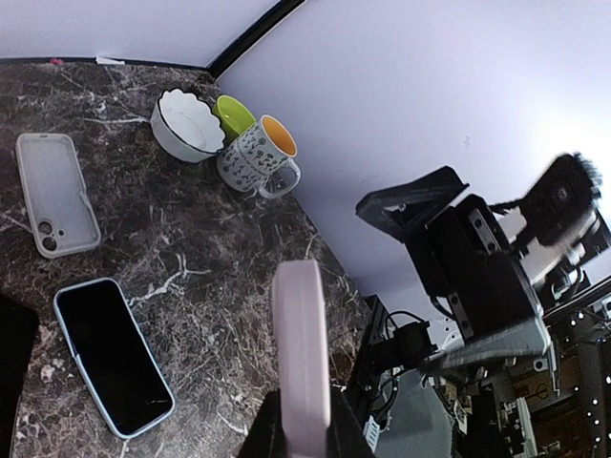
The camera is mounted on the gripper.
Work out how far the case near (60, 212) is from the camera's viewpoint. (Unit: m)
0.283 m.

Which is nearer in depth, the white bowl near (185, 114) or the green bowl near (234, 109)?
The white bowl.

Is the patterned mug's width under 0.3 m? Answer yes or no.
Yes.

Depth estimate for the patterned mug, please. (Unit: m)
0.501 m.

